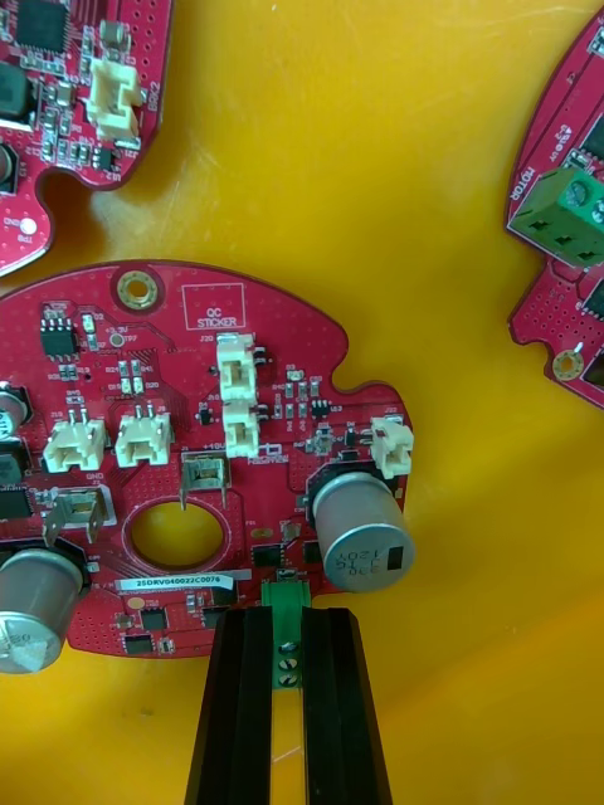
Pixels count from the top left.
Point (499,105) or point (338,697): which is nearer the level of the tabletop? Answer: Point (499,105)
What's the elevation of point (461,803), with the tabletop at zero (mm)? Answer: 29 mm
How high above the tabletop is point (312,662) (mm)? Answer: 28 mm
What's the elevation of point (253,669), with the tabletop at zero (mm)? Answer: 30 mm
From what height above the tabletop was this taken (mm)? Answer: 97 mm
